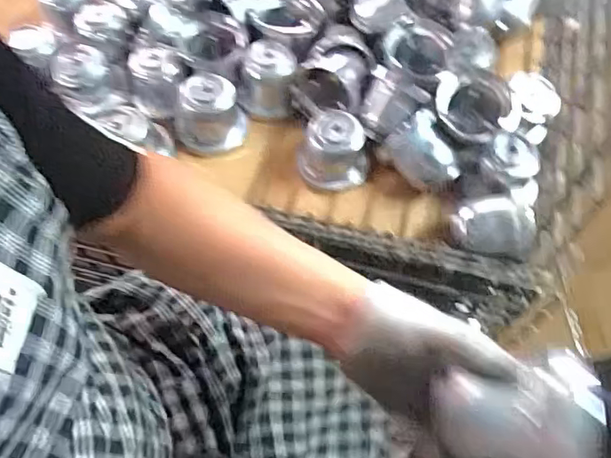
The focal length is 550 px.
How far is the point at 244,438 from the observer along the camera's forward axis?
512 millimetres

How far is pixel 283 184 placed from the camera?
720 mm

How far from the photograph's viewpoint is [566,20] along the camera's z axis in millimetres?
755

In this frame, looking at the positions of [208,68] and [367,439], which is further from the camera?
[208,68]

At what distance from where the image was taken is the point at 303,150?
0.728 m

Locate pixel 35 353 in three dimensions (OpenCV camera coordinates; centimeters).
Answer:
(-13.5, 6.2, 27.5)

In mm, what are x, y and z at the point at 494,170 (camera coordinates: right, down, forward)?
(225, -69, 655)

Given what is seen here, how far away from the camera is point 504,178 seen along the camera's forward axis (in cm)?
64.0

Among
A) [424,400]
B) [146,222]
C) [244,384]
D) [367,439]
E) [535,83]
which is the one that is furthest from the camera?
[535,83]

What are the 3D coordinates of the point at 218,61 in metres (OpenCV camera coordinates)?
(-0.116, -0.221, 0.725)

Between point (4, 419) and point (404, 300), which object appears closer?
point (4, 419)

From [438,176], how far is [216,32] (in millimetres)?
360

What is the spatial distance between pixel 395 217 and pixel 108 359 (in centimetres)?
42.4

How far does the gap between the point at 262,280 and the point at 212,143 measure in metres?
0.355

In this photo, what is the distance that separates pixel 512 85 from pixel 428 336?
17.50 inches

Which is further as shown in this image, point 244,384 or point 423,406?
point 244,384

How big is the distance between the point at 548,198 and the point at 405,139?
0.188 metres

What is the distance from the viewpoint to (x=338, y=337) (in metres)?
0.393

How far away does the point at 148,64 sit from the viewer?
0.721 metres

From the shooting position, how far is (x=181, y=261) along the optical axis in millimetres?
425

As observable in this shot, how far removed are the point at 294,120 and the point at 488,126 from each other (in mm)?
257

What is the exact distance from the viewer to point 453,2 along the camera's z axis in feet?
2.377

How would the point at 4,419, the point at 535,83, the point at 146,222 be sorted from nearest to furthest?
1. the point at 4,419
2. the point at 146,222
3. the point at 535,83
